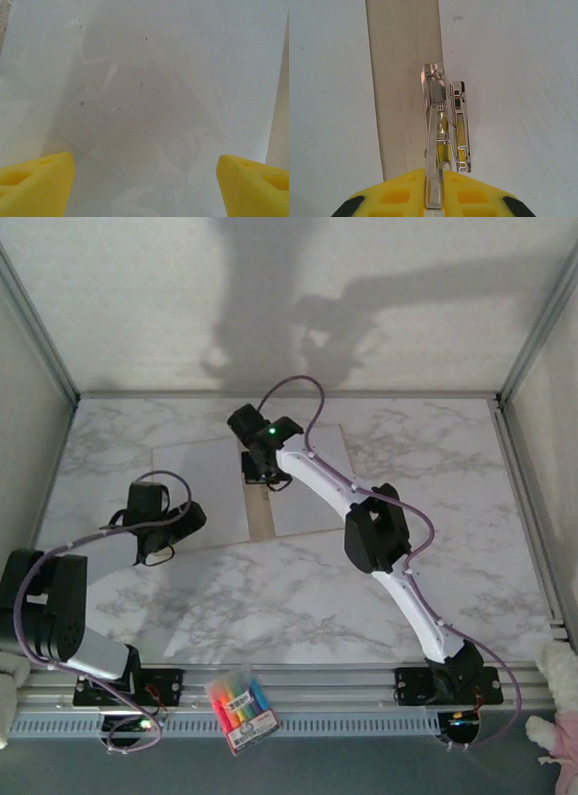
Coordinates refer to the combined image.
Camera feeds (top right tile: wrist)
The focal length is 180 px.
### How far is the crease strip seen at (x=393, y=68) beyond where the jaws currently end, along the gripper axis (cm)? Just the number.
7.1

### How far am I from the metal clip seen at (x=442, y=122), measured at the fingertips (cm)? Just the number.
4.7

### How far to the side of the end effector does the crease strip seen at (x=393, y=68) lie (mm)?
left: 33

